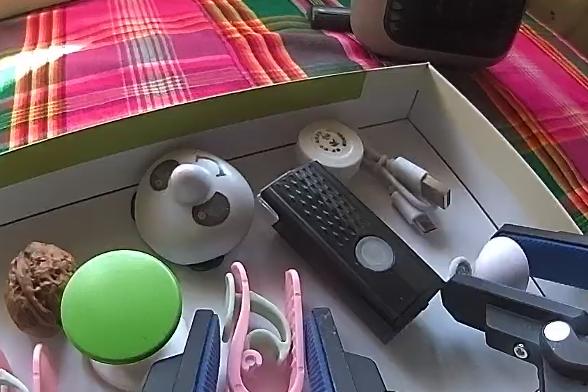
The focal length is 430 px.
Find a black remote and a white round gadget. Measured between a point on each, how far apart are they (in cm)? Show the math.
Black remote: pixel (323, 221), depth ~ 13.8 cm
White round gadget: pixel (192, 202), depth ~ 14.0 cm
Difference in the image plane ~ 4.3 cm
Depth difference = 14.0 - 13.8 = 0.2 cm
Distance = sqrt(difference in the image plane**2 + depth difference**2) = sqrt(4.3**2 + 0.2**2) = 4.3 cm
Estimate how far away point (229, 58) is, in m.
0.233
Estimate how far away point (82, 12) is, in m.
0.265
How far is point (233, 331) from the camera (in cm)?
12.3
